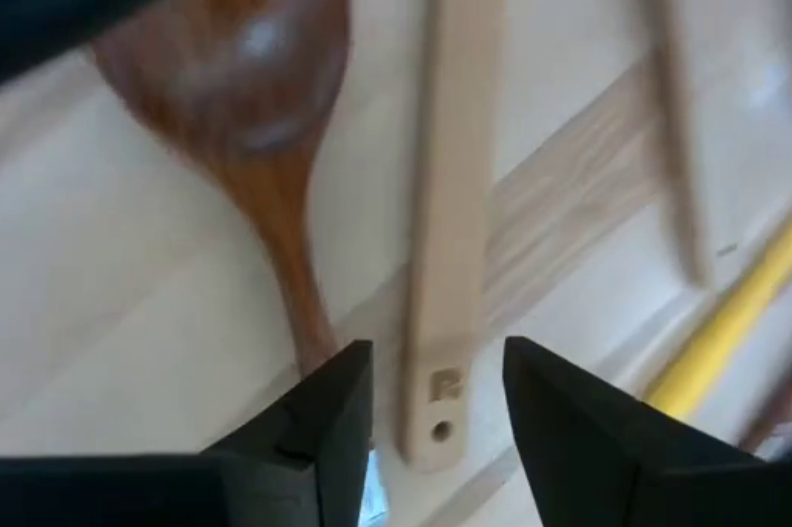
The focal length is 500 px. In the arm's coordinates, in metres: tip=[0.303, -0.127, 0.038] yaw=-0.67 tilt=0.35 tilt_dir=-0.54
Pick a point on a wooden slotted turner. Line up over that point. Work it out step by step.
Wooden slotted turner: at (444, 256)
Where the gripper would land: (375, 290)
Offset right in the image ≈ 0.022 m
Offset up in the image ≈ 0.010 m
Image right, in the arm's axes = (cos(yaw), sin(yaw)) = (cos(-0.67), sin(-0.67)) = (0.784, -0.621)
Image up, in the arm's axes = (-sin(yaw), cos(yaw)) = (0.621, 0.784)
Move = offset right × image right + offset up × image up = 0.022 × (0.784, -0.621) + 0.010 × (0.621, 0.784) = (0.023, -0.006) m
New position = tip + move = (0.303, -0.127) + (0.023, -0.006) = (0.326, -0.133) m
Length of the move = √(0.023² + (-0.006)²) = 0.024 m
Lined up before the move (within 0.02 m)? 0.024 ≥ 0.02, so no
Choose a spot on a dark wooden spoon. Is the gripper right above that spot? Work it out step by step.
Dark wooden spoon: at (262, 130)
Where the gripper would land: (375, 290)
Offset right in the image ≈ -0.031 m
Offset up in the image ≈ 0.048 m
Image right, in the arm's axes = (cos(yaw), sin(yaw)) = (cos(-0.67), sin(-0.67)) = (0.784, -0.621)
Image up, in the arm's axes = (-sin(yaw), cos(yaw)) = (0.621, 0.784)
Move = offset right × image right + offset up × image up = -0.031 × (0.784, -0.621) + 0.048 × (0.621, 0.784) = (0.006, 0.057) m
New position = tip + move = (0.303, -0.127) + (0.006, 0.057) = (0.309, -0.070) m
Length of the move = √(0.006² + 0.057²) = 0.057 m
Lined up (within 0.02 m)? 0.057 ≥ 0.02, so no
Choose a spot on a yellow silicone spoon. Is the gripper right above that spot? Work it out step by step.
Yellow silicone spoon: at (766, 270)
Where the gripper would land: (375, 290)
Offset right in the image ≈ 0.160 m
Offset up in the image ≈ -0.007 m (measured parallel to the ground, though from here the point appears above the landing spot)
Image right, in the arm's axes = (cos(yaw), sin(yaw)) = (cos(-0.67), sin(-0.67)) = (0.784, -0.621)
Image up, in the arm's axes = (-sin(yaw), cos(yaw)) = (0.621, 0.784)
Move = offset right × image right + offset up × image up = 0.160 × (0.784, -0.621) + (-0.007) × (0.621, 0.784) = (0.121, -0.105) m
New position = tip + move = (0.303, -0.127) + (0.121, -0.105) = (0.424, -0.232) m
Length of the move = √(0.121² + (-0.105)²) = 0.160 m
Lined up (within 0.02 m)? 0.160 ≥ 0.02, so no
